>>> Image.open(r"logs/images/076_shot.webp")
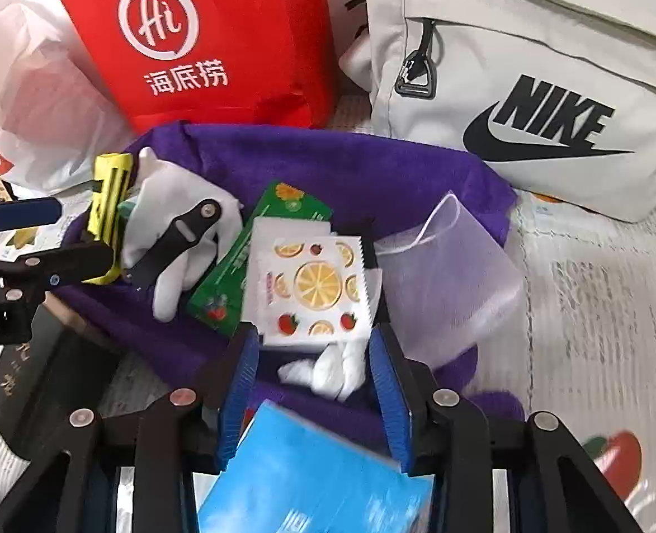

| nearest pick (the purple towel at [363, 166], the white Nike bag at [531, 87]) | the white Nike bag |
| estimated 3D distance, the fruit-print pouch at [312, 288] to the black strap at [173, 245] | 0.12 m |
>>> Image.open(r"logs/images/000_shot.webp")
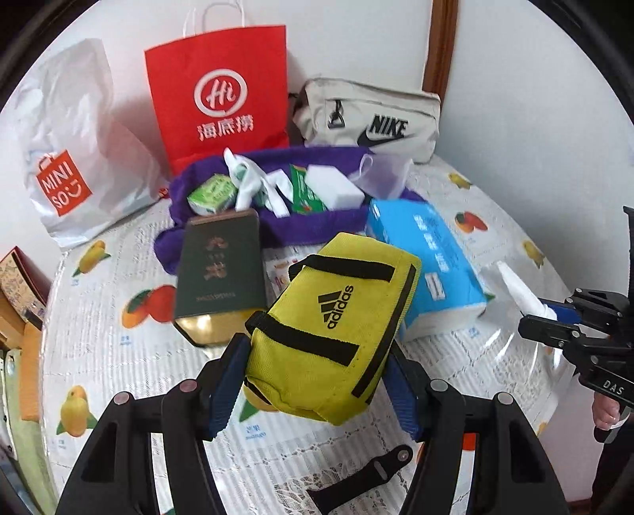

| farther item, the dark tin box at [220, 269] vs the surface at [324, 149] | the surface at [324, 149] |
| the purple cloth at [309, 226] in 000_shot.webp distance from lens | 0.28 m |
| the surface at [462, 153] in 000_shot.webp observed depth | 0.57 m |
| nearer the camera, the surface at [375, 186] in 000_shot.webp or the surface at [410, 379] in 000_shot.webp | the surface at [410, 379] in 000_shot.webp |
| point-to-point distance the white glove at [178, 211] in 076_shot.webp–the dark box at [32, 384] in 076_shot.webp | 0.17 m |
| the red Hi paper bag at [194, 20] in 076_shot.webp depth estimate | 0.21 m |
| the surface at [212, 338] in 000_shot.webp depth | 0.20 m |
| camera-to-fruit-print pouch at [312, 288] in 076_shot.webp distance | 0.19 m |
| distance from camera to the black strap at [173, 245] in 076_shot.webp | 0.23 m |
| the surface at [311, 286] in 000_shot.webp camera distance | 0.13 m |
